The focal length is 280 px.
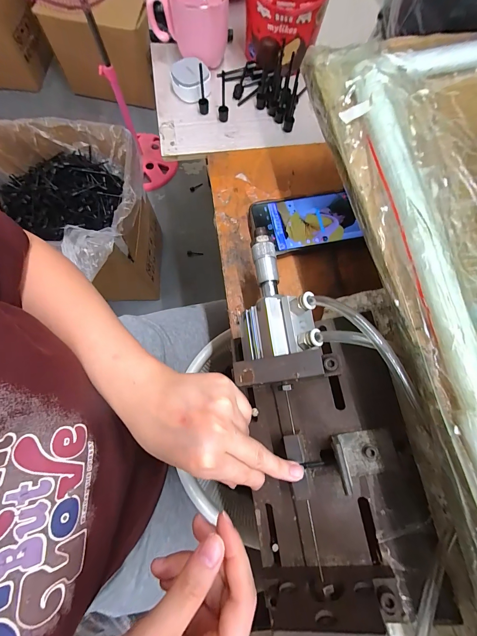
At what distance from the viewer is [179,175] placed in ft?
4.115

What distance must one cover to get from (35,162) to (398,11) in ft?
3.044

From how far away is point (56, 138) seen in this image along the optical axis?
2.525ft

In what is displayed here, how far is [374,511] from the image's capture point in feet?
0.791

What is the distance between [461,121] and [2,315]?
1.285 ft

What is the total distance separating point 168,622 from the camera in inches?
6.12

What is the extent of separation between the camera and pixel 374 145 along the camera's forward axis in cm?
23.3

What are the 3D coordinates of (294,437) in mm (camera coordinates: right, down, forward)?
(48, 104, 245)

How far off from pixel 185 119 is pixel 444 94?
326mm

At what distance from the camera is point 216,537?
18.0 cm

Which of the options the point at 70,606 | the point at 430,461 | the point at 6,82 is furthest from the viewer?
the point at 6,82

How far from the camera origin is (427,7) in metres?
0.309

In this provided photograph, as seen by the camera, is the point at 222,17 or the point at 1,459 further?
the point at 222,17

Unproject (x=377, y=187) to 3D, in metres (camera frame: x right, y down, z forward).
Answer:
(0.111, -0.104, 0.227)

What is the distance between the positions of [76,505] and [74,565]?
3.5cm

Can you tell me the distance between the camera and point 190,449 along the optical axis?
0.605 ft

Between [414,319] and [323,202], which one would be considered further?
[323,202]

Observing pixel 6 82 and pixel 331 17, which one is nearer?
pixel 331 17

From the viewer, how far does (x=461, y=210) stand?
0.741 ft

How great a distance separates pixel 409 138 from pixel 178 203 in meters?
1.109

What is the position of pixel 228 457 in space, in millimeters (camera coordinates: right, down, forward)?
(-7, 96, 195)

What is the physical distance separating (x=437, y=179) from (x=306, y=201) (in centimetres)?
16.3

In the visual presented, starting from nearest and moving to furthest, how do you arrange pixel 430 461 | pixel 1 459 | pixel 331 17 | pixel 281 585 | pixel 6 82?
pixel 1 459 → pixel 281 585 → pixel 430 461 → pixel 331 17 → pixel 6 82
